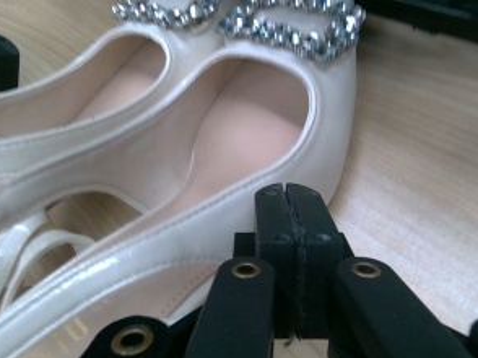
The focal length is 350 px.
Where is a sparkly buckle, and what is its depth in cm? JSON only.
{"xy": [321, 46], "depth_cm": 14.0}
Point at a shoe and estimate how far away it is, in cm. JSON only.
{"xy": [247, 130], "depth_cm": 17.7}
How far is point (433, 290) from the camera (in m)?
0.128
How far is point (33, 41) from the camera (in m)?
0.281
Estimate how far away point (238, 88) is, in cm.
18.5
